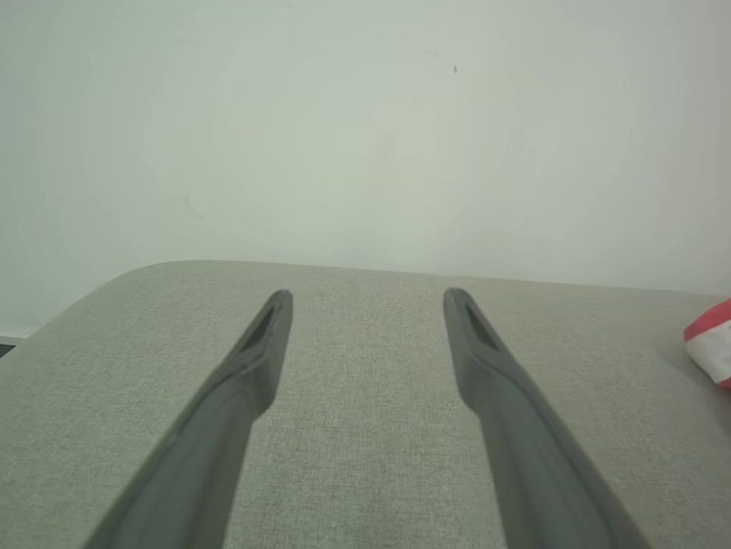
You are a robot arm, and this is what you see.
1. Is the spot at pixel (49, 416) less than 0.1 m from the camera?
No
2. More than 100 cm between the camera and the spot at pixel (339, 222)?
No
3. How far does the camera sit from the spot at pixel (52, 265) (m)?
0.671 m
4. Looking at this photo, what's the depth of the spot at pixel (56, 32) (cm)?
52.7 cm
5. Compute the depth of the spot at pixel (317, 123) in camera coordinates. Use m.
0.562 m
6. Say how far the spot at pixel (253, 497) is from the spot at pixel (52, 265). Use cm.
71.3 cm
